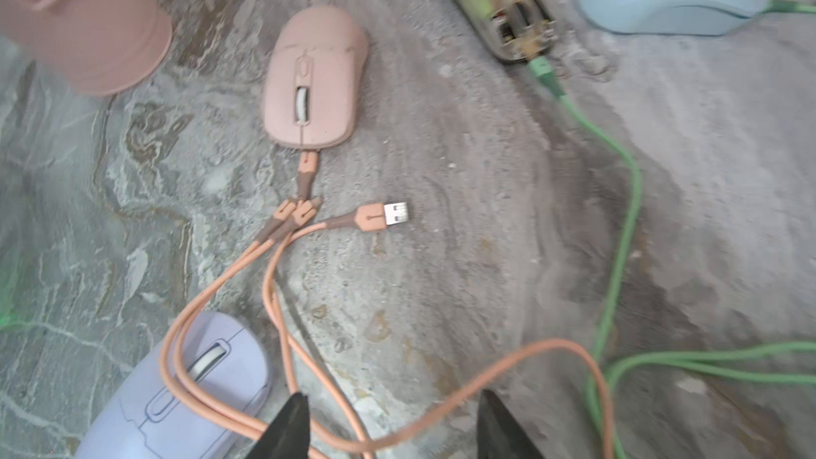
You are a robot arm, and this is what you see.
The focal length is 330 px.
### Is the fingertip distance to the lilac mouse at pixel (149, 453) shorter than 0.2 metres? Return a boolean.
True

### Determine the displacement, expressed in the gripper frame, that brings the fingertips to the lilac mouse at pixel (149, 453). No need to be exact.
The gripper should go 10 centimetres left, 5 centimetres down and 2 centimetres forward.

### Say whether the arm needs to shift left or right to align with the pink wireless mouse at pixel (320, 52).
The pink wireless mouse at pixel (320, 52)? left.

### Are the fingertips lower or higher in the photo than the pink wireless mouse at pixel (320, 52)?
In the photo, the fingertips appear lower than the pink wireless mouse at pixel (320, 52).

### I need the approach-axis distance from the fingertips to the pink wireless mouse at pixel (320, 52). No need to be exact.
Around 16 centimetres forward.

